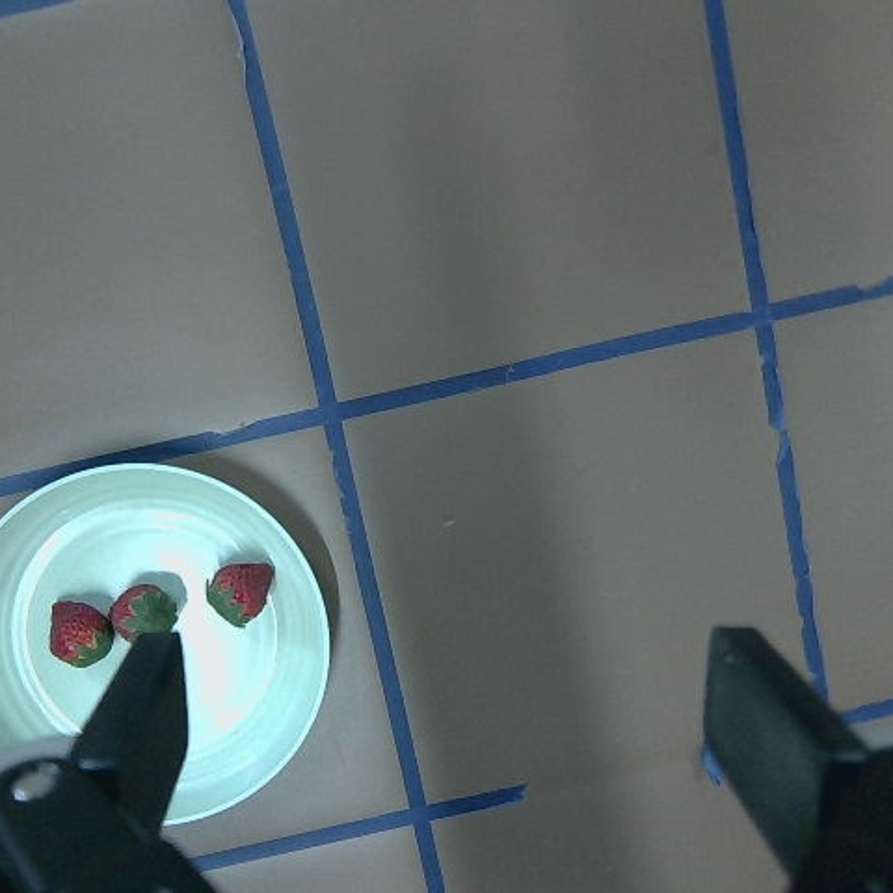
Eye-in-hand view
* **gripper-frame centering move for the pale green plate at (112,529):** Left by 0.162 meters, down by 0.070 meters
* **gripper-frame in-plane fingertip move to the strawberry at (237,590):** Left by 0.092 meters, down by 0.096 meters
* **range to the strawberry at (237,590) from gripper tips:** 0.304 meters
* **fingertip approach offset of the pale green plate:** 0.295 meters
